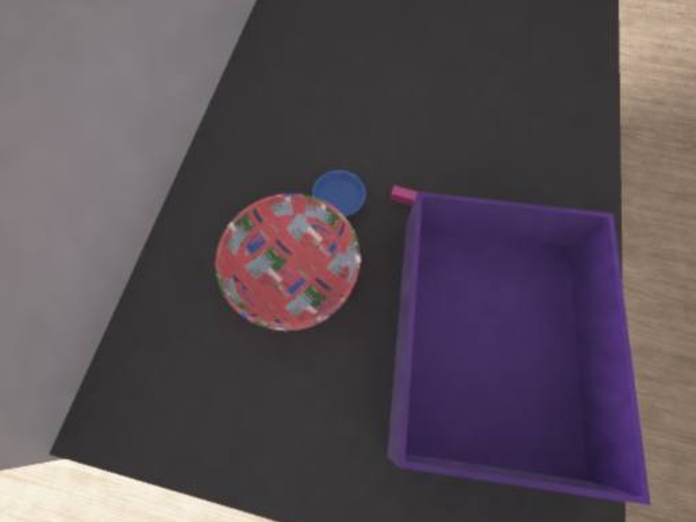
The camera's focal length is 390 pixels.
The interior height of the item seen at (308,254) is 69mm.
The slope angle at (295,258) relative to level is 0°.
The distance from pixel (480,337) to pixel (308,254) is 287mm.
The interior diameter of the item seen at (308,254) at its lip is 194mm.
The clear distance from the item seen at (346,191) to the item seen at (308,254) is 22mm.
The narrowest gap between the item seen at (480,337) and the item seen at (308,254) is 68mm.
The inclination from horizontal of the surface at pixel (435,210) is 90°.
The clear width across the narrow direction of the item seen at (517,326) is 251mm.
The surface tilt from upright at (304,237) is 60°.
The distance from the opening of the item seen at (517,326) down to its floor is 100mm.
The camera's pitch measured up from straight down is 21°.
